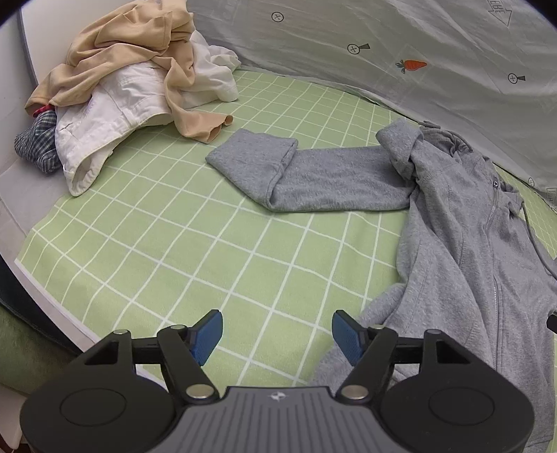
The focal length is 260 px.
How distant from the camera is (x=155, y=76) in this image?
1.101 feet

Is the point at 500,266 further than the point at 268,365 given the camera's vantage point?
Yes

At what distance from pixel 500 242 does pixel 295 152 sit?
1.100 feet

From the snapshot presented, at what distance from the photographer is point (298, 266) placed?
0.780ft

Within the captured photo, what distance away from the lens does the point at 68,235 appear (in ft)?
0.776

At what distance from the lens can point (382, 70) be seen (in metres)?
0.501

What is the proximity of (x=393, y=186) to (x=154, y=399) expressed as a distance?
13.70 inches

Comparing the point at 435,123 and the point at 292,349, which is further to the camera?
the point at 435,123

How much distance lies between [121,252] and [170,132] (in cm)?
22.4

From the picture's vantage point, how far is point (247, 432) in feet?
0.138

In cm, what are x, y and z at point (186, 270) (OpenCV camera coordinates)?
(-8.4, 3.8, 22.6)

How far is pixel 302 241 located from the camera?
0.842 ft

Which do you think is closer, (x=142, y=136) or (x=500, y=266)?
(x=500, y=266)

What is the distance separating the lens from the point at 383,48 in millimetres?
458

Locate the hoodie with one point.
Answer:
(464, 244)

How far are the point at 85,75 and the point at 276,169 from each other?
34.3 centimetres

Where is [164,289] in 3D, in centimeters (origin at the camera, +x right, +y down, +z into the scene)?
(-10.0, 5.4, 21.0)

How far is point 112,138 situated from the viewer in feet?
0.965
